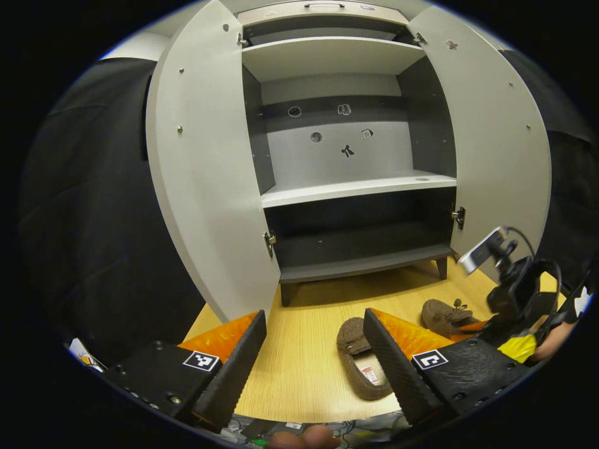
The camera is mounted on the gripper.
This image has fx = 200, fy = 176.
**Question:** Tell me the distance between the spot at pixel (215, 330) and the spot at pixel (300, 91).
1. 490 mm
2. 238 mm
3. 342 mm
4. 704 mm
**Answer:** 4

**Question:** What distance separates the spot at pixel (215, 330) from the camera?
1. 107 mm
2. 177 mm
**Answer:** 1

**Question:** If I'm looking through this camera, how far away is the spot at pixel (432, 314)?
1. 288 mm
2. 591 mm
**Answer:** 1

